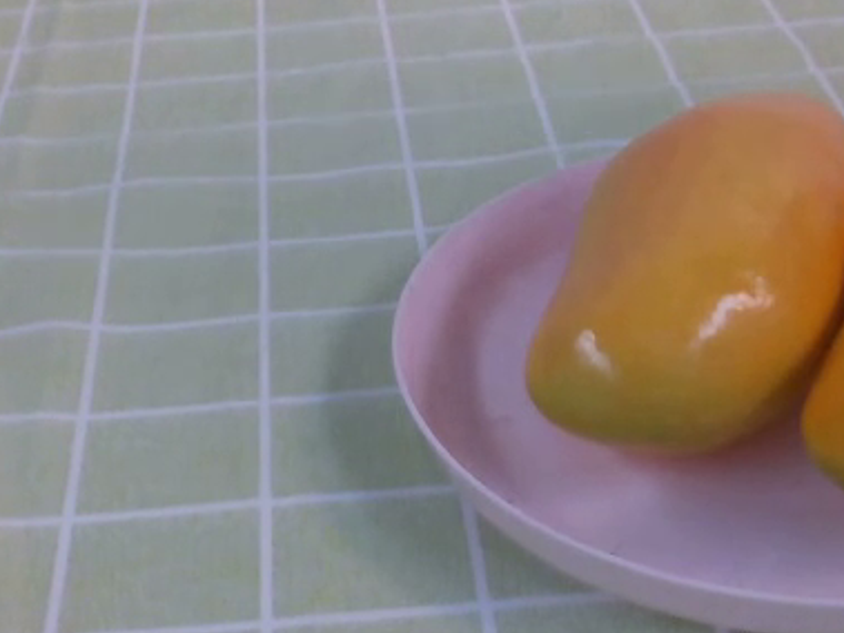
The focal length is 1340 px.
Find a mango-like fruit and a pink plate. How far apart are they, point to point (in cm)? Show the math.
Mango-like fruit: pixel (695, 306), depth ≈ 28.5 cm
Pink plate: pixel (740, 540), depth ≈ 29.5 cm
Difference across the image ≈ 5.1 cm
Depth difference = 29.5 − 28.5 = 1.0 cm
Distance = √(difference across the image² + depth difference²) = √(5.1² + 1.0²) = 5.2 cm
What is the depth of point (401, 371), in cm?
31.7
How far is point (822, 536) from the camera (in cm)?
29.4
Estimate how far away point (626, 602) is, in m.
0.284
